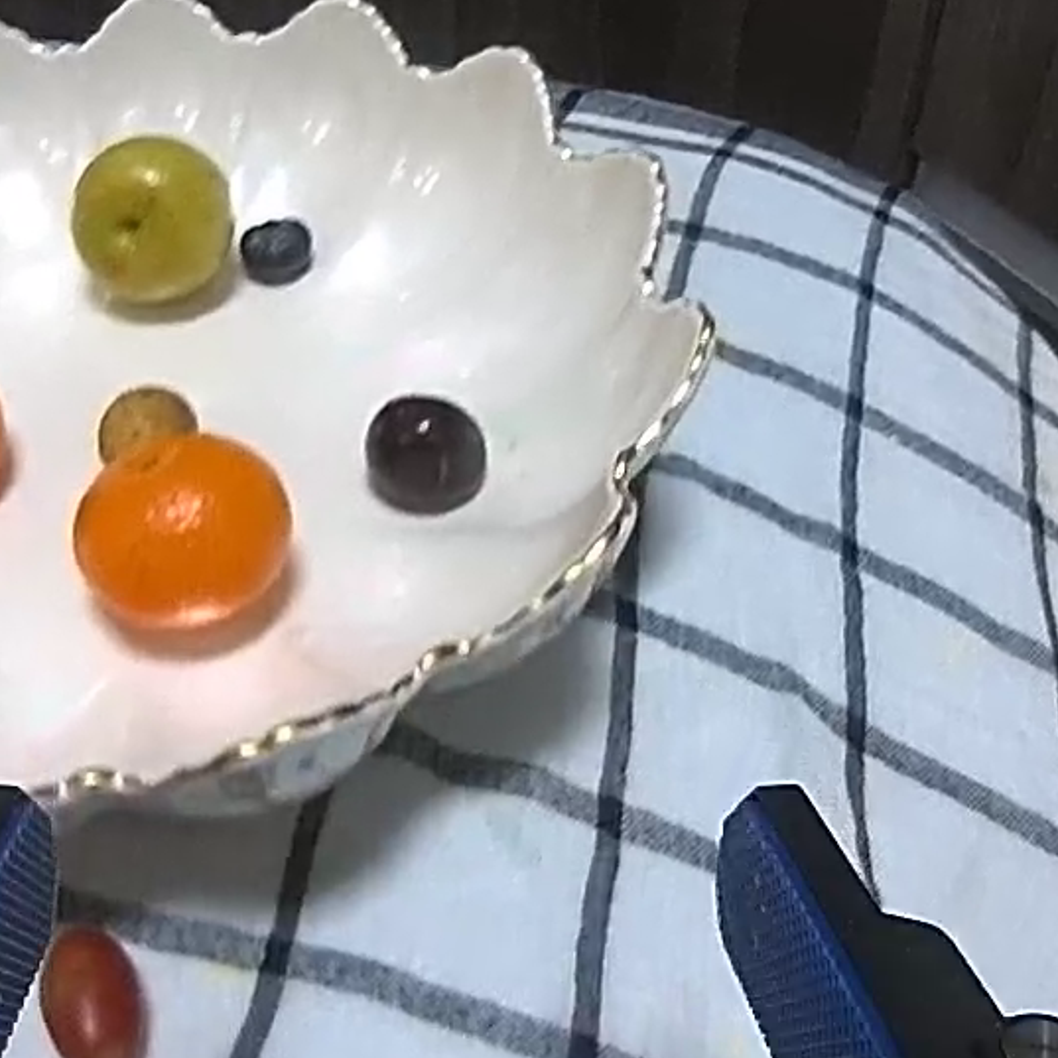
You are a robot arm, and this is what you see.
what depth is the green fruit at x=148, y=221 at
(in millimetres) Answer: ~327 millimetres
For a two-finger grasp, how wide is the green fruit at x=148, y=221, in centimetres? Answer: ~4.7 centimetres
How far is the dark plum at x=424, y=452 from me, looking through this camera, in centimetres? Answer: ~28.1 centimetres
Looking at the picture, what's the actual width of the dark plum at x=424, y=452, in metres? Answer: ~0.029 metres
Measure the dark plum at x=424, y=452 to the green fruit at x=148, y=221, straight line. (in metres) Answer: ~0.109 metres
